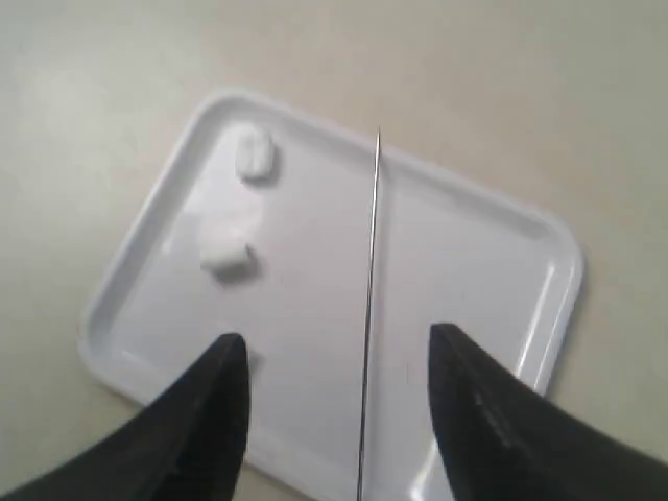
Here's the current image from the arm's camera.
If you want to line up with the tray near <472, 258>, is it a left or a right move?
right
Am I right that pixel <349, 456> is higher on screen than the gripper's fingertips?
no
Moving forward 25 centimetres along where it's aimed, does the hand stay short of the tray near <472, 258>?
no
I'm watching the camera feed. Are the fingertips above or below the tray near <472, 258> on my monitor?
below
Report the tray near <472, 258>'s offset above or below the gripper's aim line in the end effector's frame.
down by 5.3 centimetres
